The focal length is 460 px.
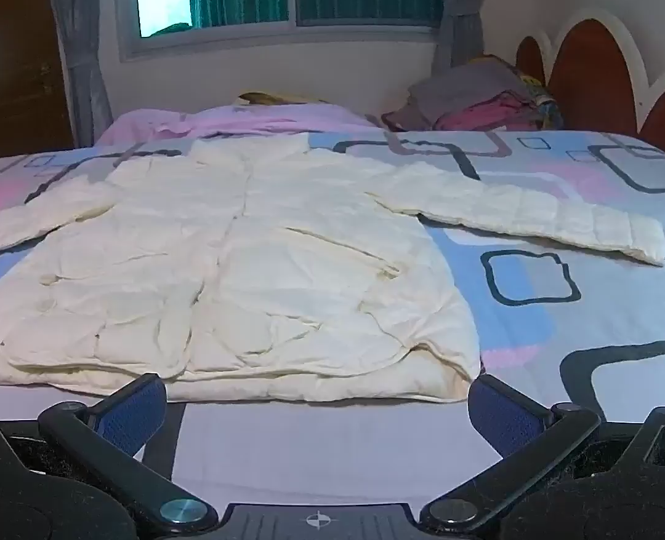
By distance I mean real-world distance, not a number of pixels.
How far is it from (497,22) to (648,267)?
2116 mm

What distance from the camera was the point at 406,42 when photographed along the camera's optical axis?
219.7 cm

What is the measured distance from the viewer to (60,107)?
2.132 metres

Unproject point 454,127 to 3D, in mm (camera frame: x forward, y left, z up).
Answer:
(1706, -485, 561)

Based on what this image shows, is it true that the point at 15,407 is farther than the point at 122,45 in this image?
No

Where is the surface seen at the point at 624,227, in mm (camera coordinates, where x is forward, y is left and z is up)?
(588, -440, 64)

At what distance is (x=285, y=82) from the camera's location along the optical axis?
2.249 meters

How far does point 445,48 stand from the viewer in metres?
2.168

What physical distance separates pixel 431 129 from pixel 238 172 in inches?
48.81

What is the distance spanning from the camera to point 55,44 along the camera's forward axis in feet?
6.406

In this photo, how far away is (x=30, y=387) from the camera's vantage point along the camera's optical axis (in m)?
0.367

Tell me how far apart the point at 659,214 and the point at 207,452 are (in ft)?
2.600

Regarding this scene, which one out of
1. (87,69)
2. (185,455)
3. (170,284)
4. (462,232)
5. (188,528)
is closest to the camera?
(188,528)

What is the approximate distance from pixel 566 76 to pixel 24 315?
2.083 m

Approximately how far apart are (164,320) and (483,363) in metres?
0.301

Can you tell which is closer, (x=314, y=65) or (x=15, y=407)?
(x=15, y=407)

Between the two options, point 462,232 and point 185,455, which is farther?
point 462,232

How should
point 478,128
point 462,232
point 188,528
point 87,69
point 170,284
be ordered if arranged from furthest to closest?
point 87,69 > point 478,128 > point 462,232 > point 170,284 > point 188,528

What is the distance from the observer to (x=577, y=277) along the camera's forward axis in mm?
515

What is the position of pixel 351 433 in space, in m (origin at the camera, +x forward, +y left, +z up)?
(0.344, -0.016, -0.129)

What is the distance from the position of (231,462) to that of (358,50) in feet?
7.532

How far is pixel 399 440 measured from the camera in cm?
33.7

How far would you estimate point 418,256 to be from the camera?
514 mm
